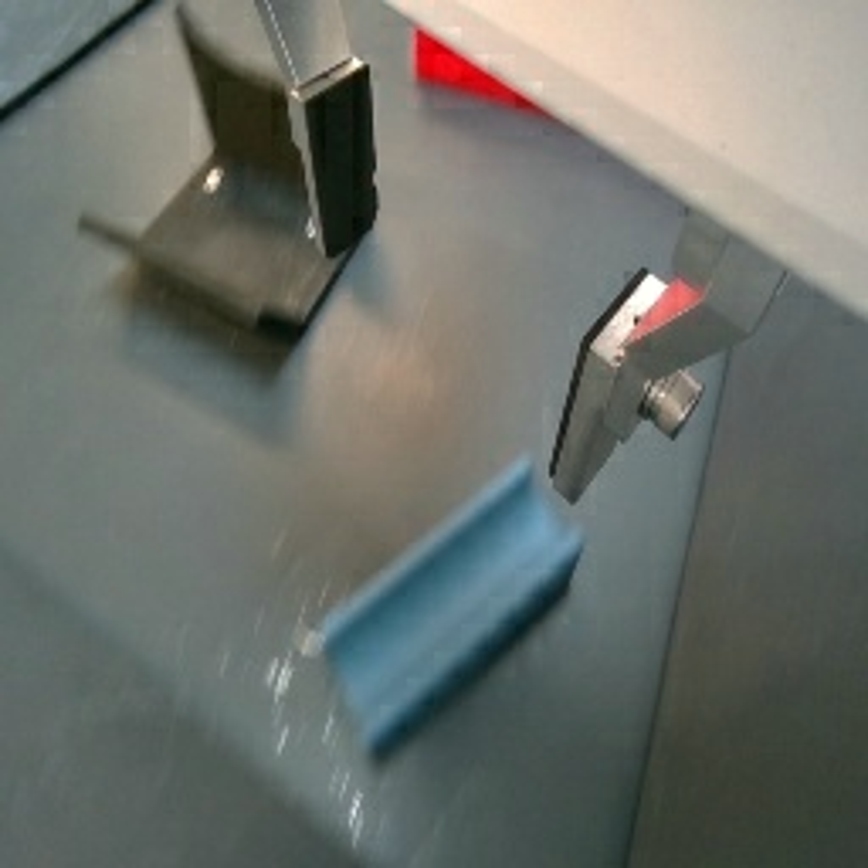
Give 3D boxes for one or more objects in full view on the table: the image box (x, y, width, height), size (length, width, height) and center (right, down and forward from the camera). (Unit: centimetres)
blue plastic block: [322, 461, 261, 292], [10.1, 4.1, 2.2], [1.0, 5.0, 21.0] cm

